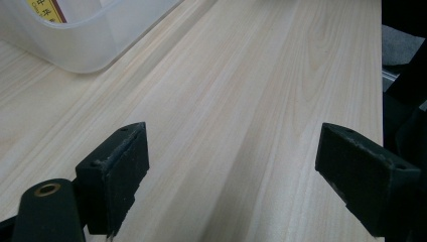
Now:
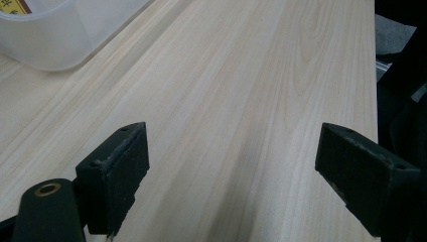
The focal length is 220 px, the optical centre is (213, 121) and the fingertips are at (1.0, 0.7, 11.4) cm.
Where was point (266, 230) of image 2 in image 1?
[274, 224]
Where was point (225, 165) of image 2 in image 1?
[236, 163]
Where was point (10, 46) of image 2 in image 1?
[46, 50]
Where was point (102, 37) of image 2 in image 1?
[125, 44]
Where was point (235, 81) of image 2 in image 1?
[247, 86]
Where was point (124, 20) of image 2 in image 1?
[145, 28]
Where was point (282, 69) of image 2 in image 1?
[291, 75]
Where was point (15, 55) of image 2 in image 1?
[49, 58]
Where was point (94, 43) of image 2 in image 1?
[118, 49]
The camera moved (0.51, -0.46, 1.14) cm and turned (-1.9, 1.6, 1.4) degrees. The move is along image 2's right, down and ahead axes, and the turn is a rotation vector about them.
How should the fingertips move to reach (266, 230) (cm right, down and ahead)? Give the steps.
Match in image 1: (274, 224)
Lens distortion: small
Corrected for the turn = (274, 224) rotated by (1.9, -1.6, -1.4) degrees = (269, 213)
Disparity in y = 213 - 230 = -17 px
Pixels from centre = 213 - 121 = 92 px
Depth = (focal length * move down - pixels from centre * move ahead) / disparity = (220 * (-0.46) - 92 * 1.14) / (-17) = (-101.2 - 104.88) / (-17) = -206.08 / (-17) = 12.1 cm
Right of the camera = (x - centre x) * depth / focal length = (266 - 213) * 12.1 / 220 = 2.9 cm
Down from the camera = (y - centre y) * depth / focal length = (230 - 121) * 12.1 / 220 = 6.0 cm
Offset = (right, down, depth) - fingertips = (2.9, 6.0, 12.1) - (1.0, 0.7, 11.4) = (1.9, 5.3, 0.7) cm
Between the fingers? no
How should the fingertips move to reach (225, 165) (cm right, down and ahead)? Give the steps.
Match in image 1: (236, 163)
Lens distortion: small
Corrected for the turn = (236, 163) rotated by (1.9, -1.6, -1.4) degrees = (231, 155)
Disparity in y = 155 - 165 = -10 px
Pixels from centre = 155 - 121 = 34 px
Depth = (focal length * move down - pixels from centre * move ahead) / disparity = (220 * (-0.46) - 34 * 1.14) / (-10) = (-101.2 - 38.76) / (-10) = -139.96 / (-10) = 14.0 cm
Right of the camera = (x - centre x) * depth / focal length = (225 - 213) * 14.0 / 220 = 0.8 cm
Down from the camera = (y - centre y) * depth / focal length = (165 - 121) * 14.0 / 220 = 2.8 cm
Offset = (right, down, depth) - fingertips = (0.8, 2.8, 14.0) - (1.0, 0.7, 11.4) = (-0.2, 2.1, 2.6) cm
Between the fingers? no
